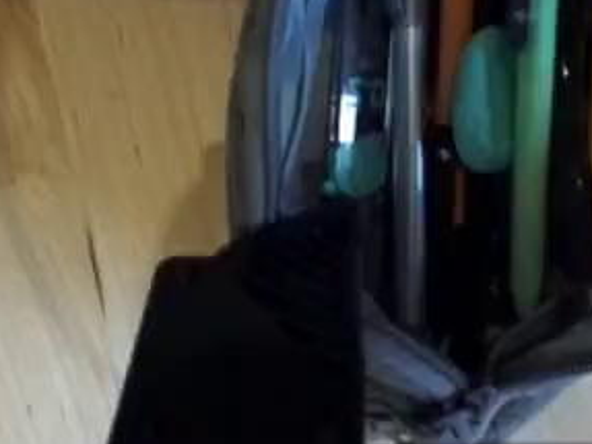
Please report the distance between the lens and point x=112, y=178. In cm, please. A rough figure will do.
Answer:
26 cm
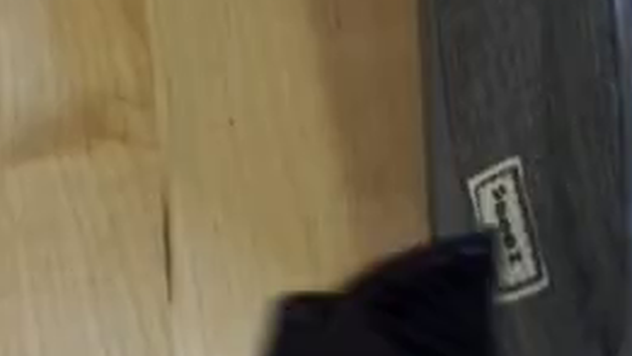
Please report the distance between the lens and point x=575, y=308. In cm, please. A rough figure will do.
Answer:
20 cm
